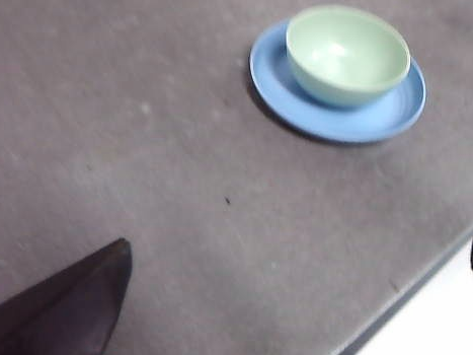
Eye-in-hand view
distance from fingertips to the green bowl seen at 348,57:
44.9 cm
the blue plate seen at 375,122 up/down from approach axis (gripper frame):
Down 8.6 cm
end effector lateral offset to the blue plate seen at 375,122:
Right 7.6 cm
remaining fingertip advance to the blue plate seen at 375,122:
36.6 cm
